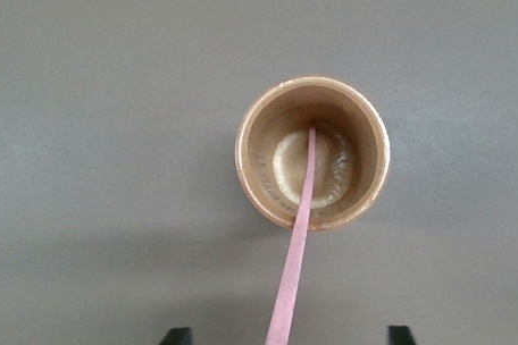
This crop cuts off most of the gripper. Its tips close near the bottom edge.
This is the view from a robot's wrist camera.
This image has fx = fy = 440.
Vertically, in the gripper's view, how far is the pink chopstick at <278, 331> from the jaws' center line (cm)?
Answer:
Around 0.8 cm up, I think.
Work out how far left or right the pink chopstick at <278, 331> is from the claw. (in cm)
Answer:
0.3 cm left, approximately.
